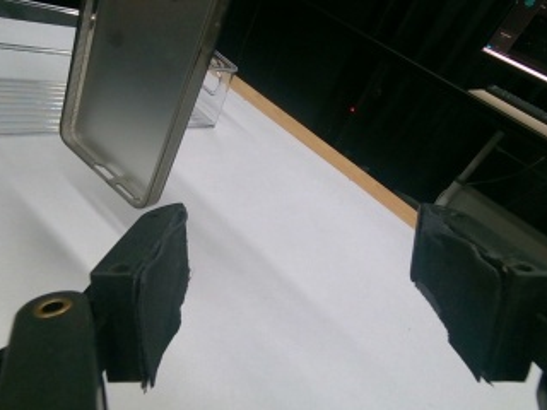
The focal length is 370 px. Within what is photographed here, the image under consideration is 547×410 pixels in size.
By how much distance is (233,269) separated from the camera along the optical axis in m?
0.273

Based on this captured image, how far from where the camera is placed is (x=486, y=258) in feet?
0.239

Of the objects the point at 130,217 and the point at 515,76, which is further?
the point at 515,76

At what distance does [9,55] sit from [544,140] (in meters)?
1.128

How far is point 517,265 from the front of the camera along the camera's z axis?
2.70 inches

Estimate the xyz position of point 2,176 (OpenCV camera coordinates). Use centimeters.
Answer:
(-18.7, -1.9, 25.1)

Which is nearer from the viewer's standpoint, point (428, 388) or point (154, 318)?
point (154, 318)

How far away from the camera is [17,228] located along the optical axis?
225mm

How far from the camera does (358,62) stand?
147.5cm

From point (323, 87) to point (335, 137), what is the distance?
21.7 cm

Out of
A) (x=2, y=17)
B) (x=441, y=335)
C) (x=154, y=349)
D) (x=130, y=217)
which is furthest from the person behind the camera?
(x=2, y=17)

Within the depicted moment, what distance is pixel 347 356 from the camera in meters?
0.253

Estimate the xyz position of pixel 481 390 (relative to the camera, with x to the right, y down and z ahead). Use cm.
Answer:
(15.4, 13.8, 27.7)

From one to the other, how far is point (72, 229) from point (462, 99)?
106.8 centimetres

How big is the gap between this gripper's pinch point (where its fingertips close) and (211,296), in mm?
151

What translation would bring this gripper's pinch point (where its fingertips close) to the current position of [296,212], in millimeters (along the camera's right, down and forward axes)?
(15, 1, 252)

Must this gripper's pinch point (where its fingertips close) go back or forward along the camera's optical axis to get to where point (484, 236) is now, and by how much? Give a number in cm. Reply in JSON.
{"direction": "back", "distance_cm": 3.2}

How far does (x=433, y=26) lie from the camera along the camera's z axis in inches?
54.56

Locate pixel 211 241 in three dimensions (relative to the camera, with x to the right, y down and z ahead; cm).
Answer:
(-4.8, 2.8, 28.5)

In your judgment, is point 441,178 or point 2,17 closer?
point 2,17

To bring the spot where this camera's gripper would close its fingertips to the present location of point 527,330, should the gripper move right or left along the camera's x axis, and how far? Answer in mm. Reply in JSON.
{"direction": "right", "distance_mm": 40}

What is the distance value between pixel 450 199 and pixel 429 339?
1489 mm

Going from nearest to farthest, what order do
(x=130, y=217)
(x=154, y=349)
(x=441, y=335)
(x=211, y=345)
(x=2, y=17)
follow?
(x=154, y=349) < (x=211, y=345) < (x=130, y=217) < (x=441, y=335) < (x=2, y=17)

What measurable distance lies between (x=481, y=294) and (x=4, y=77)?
1.053ft

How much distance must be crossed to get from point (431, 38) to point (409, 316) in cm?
140.5

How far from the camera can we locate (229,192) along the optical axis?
34.7 centimetres

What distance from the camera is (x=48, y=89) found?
29.4 cm
